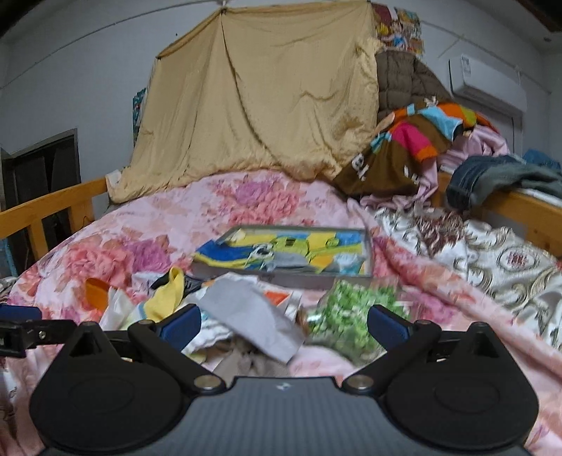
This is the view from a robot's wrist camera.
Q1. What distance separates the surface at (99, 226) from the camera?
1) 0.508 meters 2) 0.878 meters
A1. 1)

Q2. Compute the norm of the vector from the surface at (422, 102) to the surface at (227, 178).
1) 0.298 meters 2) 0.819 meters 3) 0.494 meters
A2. 2)

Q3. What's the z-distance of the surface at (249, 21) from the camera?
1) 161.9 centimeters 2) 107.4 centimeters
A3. 2)

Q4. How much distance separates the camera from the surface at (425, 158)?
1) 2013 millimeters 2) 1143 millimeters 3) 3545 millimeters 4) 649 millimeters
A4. 4)

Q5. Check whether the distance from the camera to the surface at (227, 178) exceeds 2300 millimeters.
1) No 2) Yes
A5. 1)

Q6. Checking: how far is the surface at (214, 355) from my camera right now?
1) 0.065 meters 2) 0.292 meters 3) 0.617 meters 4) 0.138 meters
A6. 2)

